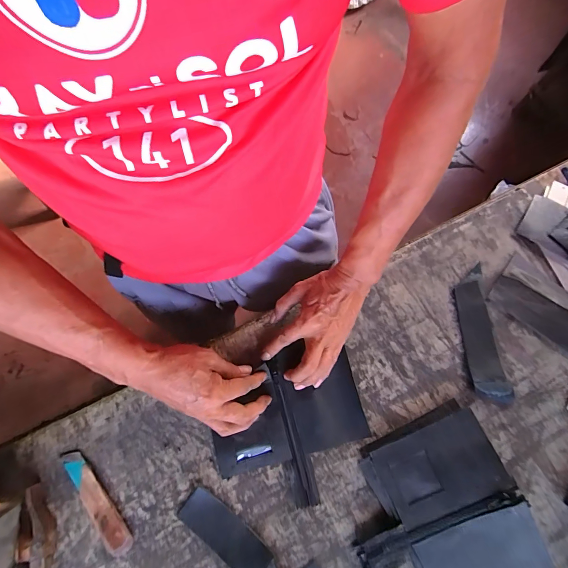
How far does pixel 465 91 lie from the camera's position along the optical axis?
0.280m

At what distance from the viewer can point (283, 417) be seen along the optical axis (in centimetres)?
42.7

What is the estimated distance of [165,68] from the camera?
0.176 m

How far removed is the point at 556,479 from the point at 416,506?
0.591 feet

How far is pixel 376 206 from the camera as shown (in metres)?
0.357

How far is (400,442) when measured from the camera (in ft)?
1.350

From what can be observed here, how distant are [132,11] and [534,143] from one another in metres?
1.720

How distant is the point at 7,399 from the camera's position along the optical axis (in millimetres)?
1201

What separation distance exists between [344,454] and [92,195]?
390 mm

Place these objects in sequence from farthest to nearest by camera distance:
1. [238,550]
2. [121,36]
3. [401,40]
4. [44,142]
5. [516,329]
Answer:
1. [401,40]
2. [516,329]
3. [238,550]
4. [44,142]
5. [121,36]

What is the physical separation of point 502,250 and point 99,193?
0.506 meters

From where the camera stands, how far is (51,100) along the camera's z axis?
0.183m

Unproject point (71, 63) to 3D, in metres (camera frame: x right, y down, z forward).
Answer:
(-0.106, -0.110, 0.167)

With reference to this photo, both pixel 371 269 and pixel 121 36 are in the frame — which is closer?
pixel 121 36

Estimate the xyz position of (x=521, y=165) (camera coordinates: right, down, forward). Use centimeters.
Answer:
(99.8, -49.7, 141.0)

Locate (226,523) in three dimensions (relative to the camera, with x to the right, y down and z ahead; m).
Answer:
(-0.069, 0.284, 0.400)

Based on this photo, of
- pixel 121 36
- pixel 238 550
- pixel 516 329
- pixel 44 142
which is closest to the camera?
pixel 121 36

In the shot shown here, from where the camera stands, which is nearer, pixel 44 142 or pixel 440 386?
pixel 44 142

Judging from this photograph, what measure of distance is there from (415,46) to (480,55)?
54 mm

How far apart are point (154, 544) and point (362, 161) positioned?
1.498 m

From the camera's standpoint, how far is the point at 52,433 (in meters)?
0.423

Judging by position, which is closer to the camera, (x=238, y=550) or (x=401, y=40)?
(x=238, y=550)

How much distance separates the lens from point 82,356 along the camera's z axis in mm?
317
